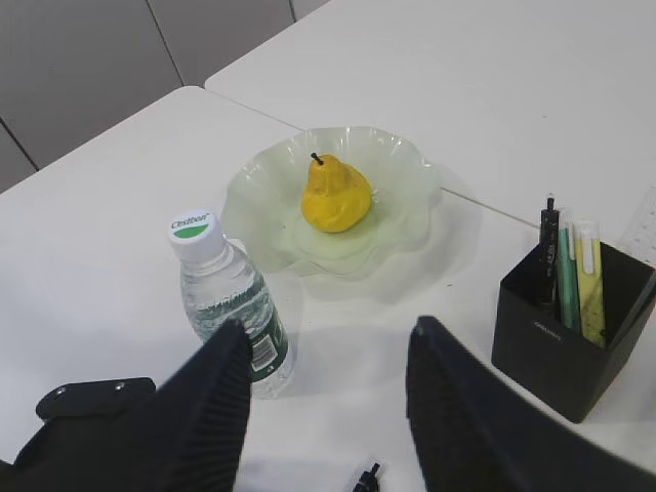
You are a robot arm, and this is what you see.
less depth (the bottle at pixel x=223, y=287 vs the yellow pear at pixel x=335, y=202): bottle
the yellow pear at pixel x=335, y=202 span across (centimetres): 7.0
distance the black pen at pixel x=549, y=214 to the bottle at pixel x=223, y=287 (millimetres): 223
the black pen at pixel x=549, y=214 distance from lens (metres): 0.340
